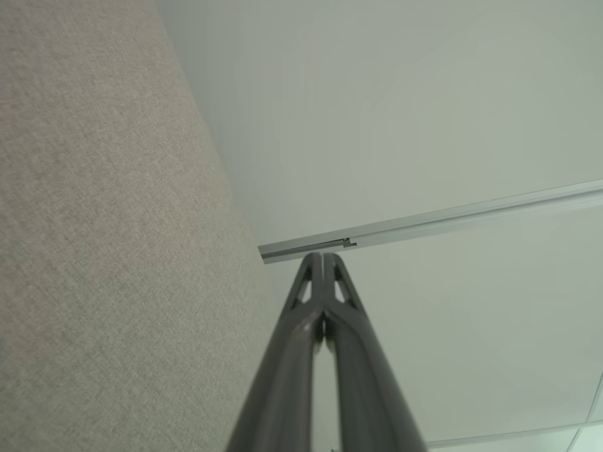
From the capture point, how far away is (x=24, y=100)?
15.9 centimetres

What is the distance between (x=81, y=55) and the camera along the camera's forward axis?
0.20m

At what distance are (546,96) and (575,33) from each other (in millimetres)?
96

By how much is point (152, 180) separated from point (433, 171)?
1.591 ft

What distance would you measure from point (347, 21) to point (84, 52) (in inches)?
15.87

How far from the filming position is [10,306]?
0.14m

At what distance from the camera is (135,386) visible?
192 millimetres

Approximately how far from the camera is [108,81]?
21.9 centimetres

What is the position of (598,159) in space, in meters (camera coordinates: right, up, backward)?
(0.530, 0.118, -0.501)

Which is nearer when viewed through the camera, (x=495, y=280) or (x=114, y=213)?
(x=114, y=213)

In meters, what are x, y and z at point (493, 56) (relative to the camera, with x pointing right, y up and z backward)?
(0.299, 0.266, -0.452)

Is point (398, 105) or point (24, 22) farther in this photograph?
point (398, 105)

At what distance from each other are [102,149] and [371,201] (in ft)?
1.63

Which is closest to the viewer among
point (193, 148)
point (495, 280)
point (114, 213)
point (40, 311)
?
point (40, 311)

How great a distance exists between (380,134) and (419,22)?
0.18 m

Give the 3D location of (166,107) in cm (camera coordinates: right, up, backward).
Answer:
(-12.0, 10.5, -28.5)

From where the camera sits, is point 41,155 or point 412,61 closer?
point 41,155

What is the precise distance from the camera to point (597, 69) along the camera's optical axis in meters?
0.43

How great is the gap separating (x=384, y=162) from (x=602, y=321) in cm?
66.9

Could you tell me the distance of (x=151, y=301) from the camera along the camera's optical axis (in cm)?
21.7

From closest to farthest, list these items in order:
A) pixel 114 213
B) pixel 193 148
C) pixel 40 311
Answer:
1. pixel 40 311
2. pixel 114 213
3. pixel 193 148

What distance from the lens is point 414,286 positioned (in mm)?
716

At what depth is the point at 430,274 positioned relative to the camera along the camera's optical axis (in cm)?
69.1
